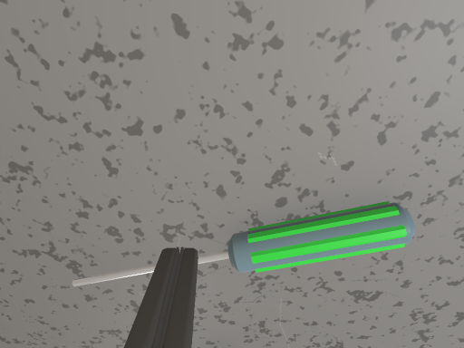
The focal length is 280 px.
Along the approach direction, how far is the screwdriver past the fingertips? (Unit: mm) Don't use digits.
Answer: sixteen millimetres
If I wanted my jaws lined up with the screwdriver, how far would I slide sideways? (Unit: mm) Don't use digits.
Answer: right by forty-eight millimetres
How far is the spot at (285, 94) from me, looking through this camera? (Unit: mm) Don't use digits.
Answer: one hundred one millimetres
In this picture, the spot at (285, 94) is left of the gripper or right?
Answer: right
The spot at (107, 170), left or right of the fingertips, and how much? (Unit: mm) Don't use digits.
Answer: left by thirty-five millimetres
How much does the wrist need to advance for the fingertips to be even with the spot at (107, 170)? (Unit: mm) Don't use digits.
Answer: thirty-two millimetres
